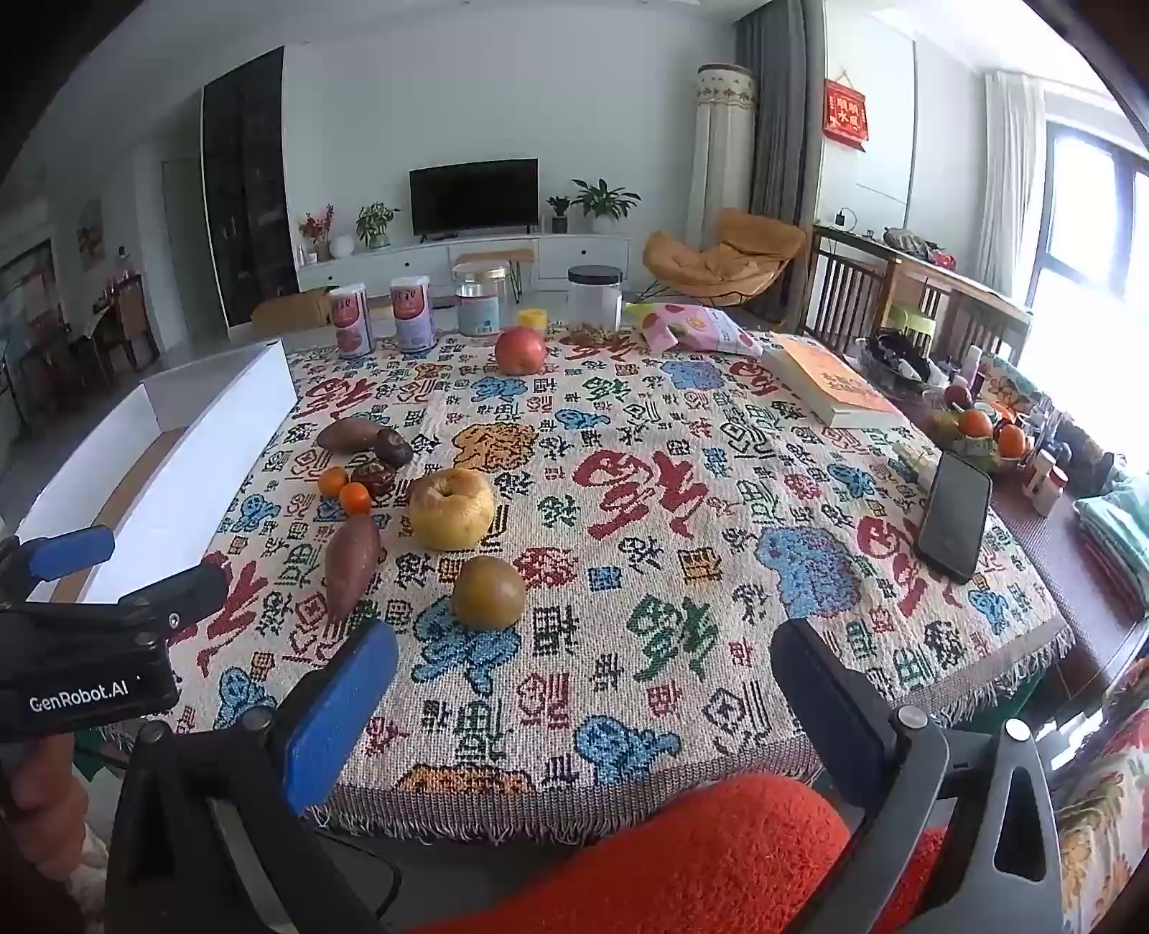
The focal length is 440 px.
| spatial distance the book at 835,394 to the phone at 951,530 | 9.5 inches |
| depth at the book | 19.6 inches |
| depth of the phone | 12.9 inches |
